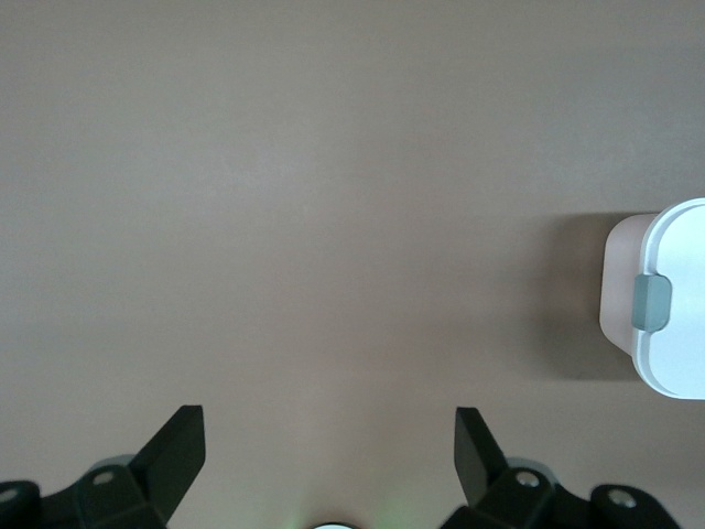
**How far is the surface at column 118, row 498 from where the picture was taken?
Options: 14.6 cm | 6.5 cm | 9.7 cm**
9.7 cm

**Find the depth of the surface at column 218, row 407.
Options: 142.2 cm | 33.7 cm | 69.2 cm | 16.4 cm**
69.2 cm

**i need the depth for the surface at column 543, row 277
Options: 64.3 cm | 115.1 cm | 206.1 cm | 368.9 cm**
64.3 cm

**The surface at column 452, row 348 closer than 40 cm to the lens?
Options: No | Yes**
No

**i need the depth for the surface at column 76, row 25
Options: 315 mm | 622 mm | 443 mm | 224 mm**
622 mm

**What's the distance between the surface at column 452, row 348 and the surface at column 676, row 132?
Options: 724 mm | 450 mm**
450 mm

